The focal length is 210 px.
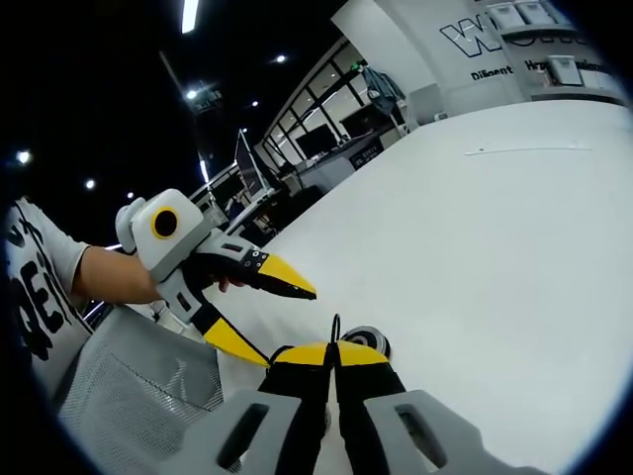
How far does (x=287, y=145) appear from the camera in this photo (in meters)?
4.709

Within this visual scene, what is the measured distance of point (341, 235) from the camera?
366 millimetres

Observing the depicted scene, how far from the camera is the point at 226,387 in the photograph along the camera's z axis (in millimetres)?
193

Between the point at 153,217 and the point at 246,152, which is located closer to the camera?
the point at 153,217

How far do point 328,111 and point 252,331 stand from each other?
4.085 m

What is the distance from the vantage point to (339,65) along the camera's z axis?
2.586 meters

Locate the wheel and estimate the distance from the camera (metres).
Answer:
(367, 340), 0.139 metres

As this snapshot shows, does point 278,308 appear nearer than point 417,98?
Yes

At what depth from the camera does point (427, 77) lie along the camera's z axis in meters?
1.439

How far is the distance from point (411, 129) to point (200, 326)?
2484mm

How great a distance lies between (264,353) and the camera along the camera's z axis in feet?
0.710

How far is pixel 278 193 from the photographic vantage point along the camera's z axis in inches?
27.68

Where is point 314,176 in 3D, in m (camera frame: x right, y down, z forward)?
(-0.139, -0.792, 2.416)

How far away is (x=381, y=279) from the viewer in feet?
0.707

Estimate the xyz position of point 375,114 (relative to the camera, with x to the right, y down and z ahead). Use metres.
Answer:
(0.573, -1.487, 2.047)

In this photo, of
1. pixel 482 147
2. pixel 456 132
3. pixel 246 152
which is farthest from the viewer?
pixel 246 152

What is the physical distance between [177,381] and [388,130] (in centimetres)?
245.2

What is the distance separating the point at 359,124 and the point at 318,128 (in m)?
0.547

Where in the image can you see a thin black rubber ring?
[336, 327]
